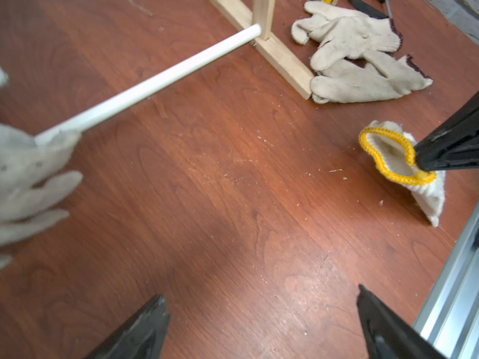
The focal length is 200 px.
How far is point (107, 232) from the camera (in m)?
0.20
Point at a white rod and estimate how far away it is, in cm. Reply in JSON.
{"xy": [124, 100], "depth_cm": 21.8}
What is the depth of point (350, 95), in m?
0.29
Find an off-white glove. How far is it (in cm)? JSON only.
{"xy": [387, 79], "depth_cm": 30.5}
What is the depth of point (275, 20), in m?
0.32
